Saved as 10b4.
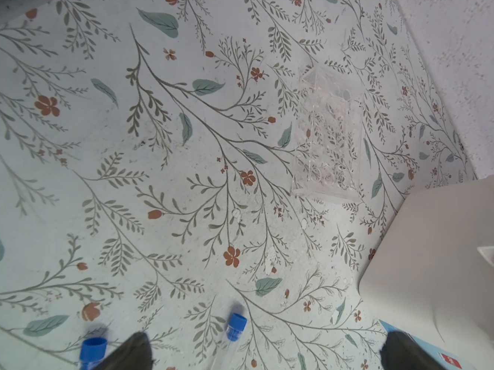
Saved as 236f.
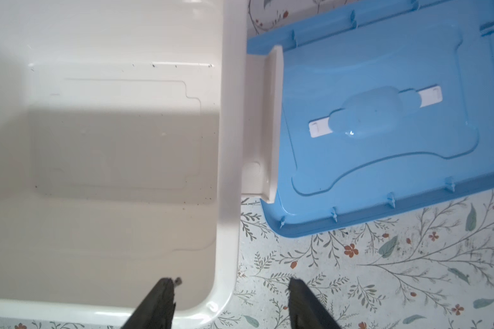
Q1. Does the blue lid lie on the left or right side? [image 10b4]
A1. left

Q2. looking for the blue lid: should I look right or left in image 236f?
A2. right

